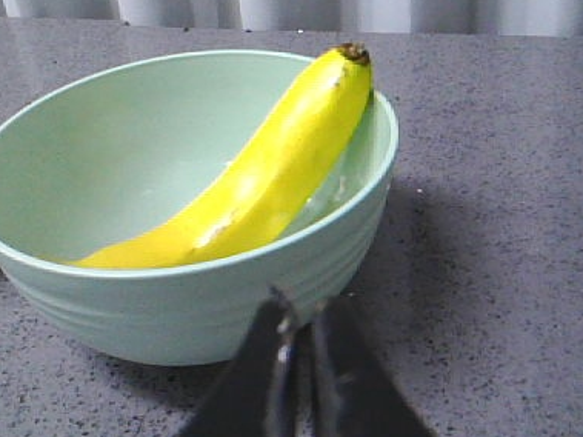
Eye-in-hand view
(1) How do the spot at (485, 76) and the spot at (476, 283) compare, which is closer to the camera?
Solution: The spot at (476, 283).
(2) How do the spot at (283, 40) and the spot at (551, 280) compare, which is closer to the camera?
Solution: The spot at (551, 280).
(3) How do the spot at (65, 206) and the spot at (582, 408) compare, which is closer to the camera?
Solution: The spot at (582, 408).
(4) Say the depth of the spot at (354, 146). (in meters) No need to be exact.
Solution: 0.37 m.
